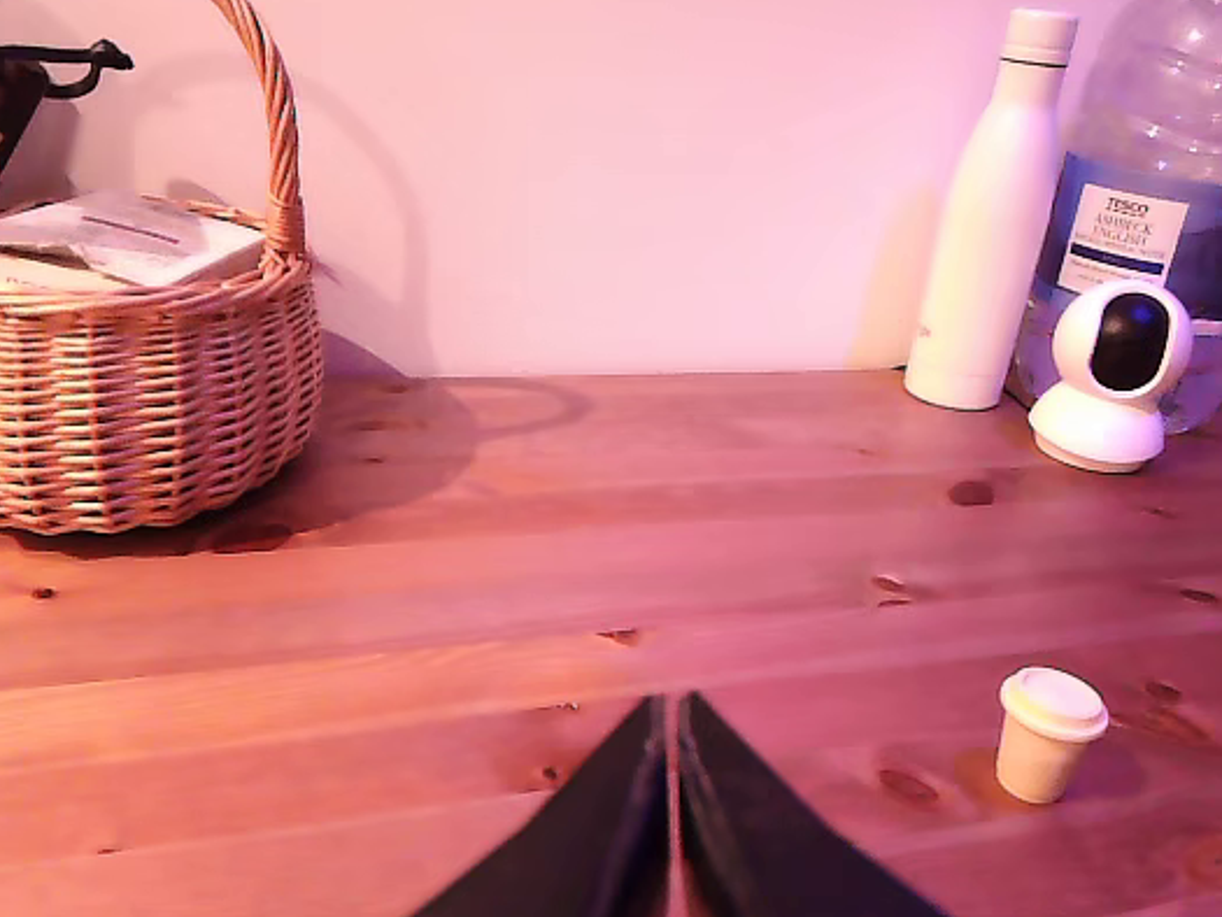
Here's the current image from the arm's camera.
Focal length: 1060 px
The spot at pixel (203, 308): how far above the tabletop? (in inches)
4.4 in
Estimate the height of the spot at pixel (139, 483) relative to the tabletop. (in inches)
1.4 in
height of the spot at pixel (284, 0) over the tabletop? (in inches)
8.8 in
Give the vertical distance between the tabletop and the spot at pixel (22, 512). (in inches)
0.9 in
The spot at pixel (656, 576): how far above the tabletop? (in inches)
0.0 in
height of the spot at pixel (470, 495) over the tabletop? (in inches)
0.0 in
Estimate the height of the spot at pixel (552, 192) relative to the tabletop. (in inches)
5.0 in
